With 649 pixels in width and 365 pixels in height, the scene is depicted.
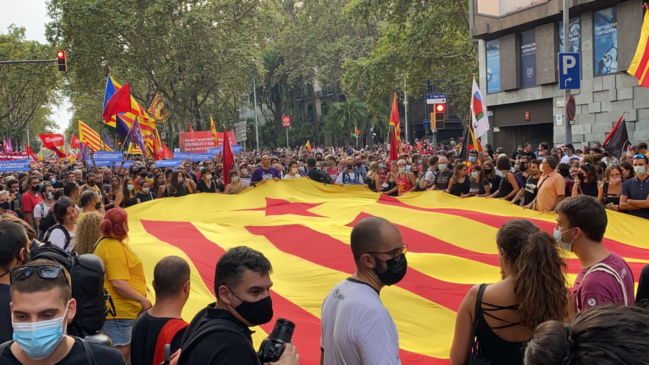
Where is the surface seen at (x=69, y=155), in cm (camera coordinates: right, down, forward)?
(-2041, -218, 5053)

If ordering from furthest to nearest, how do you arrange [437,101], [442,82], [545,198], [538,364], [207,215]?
[442,82] > [437,101] > [207,215] > [545,198] > [538,364]

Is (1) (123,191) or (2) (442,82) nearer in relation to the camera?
(1) (123,191)

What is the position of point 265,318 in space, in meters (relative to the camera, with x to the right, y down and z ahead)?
(-0.25, 0.59, 2.73)

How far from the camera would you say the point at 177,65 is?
40.3 m

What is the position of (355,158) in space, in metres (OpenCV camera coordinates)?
(0.92, -0.74, 19.21)

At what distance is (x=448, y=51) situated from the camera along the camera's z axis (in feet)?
115

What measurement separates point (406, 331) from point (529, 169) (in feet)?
18.4

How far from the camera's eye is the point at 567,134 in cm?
1673

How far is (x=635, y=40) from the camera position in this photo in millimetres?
22271

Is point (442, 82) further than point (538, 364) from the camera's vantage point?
Yes

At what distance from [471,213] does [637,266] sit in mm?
2770

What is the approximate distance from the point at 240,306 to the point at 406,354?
8.14 ft

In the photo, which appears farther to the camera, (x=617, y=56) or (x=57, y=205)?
(x=617, y=56)

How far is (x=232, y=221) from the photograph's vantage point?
11029 millimetres

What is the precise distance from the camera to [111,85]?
19.6m

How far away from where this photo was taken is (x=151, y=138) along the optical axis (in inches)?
990

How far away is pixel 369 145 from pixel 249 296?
6207 centimetres

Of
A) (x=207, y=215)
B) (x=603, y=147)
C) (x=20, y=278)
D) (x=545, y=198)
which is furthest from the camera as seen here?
(x=603, y=147)

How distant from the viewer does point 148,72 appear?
1604 inches

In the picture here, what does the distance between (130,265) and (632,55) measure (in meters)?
21.6

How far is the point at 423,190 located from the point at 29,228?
10.1m

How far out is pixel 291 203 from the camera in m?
12.2
